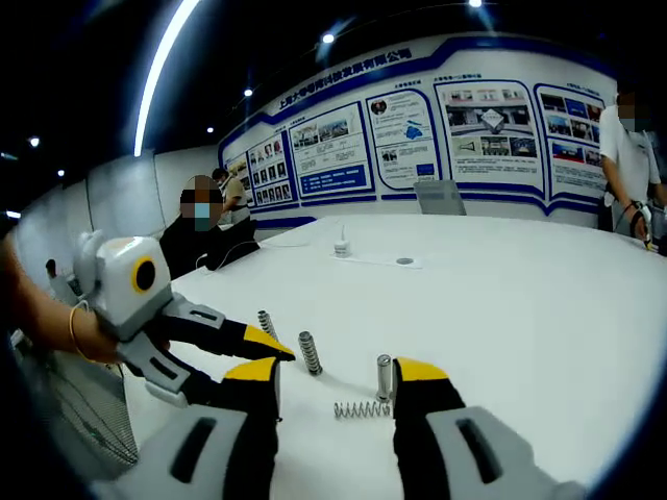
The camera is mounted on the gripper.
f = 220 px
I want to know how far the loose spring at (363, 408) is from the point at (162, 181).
Straight line: 5.08 m.
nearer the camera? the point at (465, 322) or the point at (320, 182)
The point at (465, 322) is closer.
